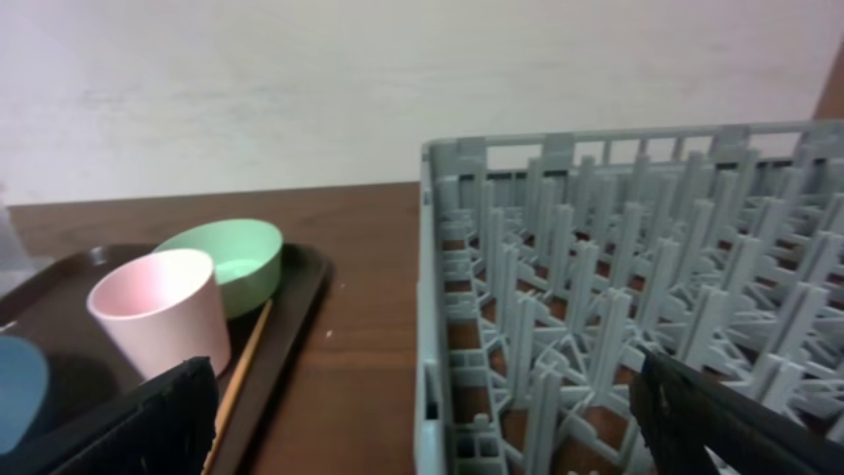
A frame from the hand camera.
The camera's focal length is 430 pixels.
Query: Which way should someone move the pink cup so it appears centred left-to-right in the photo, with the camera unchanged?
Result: right
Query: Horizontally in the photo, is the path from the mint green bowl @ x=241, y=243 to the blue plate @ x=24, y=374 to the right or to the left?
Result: left
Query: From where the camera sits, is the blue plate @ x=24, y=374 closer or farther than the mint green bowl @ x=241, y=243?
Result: closer
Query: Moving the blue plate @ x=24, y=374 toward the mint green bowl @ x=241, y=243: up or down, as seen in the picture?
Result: up
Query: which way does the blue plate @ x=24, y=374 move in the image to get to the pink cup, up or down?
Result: up
